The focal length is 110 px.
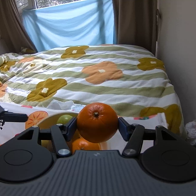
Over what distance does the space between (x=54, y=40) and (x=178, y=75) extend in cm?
156.5

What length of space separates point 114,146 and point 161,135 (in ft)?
0.627

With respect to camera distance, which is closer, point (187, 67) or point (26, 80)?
point (187, 67)

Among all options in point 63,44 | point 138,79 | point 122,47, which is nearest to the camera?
point 138,79

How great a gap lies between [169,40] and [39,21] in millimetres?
1616

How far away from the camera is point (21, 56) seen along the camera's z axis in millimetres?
1147

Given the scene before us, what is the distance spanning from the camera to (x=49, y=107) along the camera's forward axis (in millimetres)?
463

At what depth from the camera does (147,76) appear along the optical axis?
68.4 cm

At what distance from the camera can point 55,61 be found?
981 mm

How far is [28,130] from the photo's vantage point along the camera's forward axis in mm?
78

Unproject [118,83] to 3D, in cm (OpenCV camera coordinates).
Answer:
(12.8, -9.1, 68.4)

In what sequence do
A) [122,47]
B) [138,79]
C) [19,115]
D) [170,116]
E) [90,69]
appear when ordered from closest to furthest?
[19,115], [170,116], [138,79], [90,69], [122,47]

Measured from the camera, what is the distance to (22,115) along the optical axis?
17.7 cm

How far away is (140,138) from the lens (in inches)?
2.87

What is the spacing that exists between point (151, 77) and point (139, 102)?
234 millimetres

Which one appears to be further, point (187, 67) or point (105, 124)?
point (187, 67)

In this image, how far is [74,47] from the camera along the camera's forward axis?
1.110 metres

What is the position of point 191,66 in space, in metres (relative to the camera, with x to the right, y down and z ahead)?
(0.647, -0.211, 0.554)

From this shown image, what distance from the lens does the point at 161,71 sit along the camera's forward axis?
2.222 feet

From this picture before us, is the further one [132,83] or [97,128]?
[132,83]

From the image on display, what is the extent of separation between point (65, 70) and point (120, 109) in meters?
0.538

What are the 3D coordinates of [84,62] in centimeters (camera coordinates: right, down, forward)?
(-11.4, -29.5, 89.4)

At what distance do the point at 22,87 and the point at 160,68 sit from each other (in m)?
1.086
